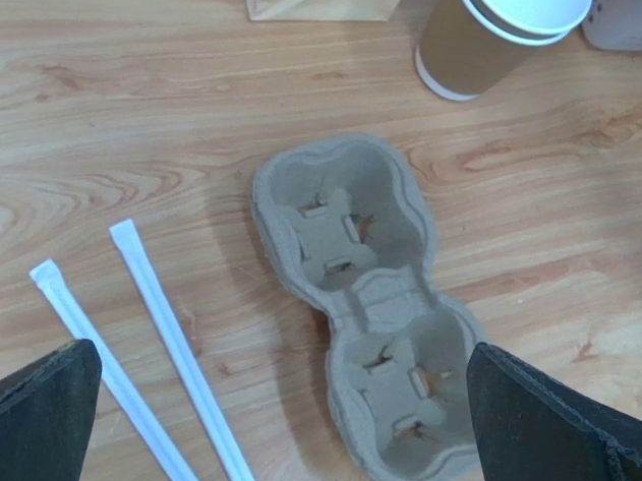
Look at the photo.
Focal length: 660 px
Could you figure out which of the two-slot pulp cup carrier near (x=367, y=313) and point (x=246, y=28) is farther away?
1) the two-slot pulp cup carrier near (x=367, y=313)
2) point (x=246, y=28)
2)
From the two-slot pulp cup carrier near (x=367, y=313), how far is point (x=340, y=123)?
1) 3.3 inches
2) 6.2 inches
2)
Which is closest to the camera between point (x=213, y=361) and point (x=340, y=123)?
1) point (x=340, y=123)
2) point (x=213, y=361)
2)
If you measured from the camera, would point (x=597, y=315) or point (x=114, y=151) be closer?
1) point (x=597, y=315)
2) point (x=114, y=151)
2)
Measure the straight-line distance from point (x=213, y=361) to point (x=246, y=28).
1) 9.4 inches
2) 18.2 inches
1)
Between point (x=212, y=351) and point (x=597, y=315), how far is it?
1) 11.3 inches
2) 19.9 inches
1)
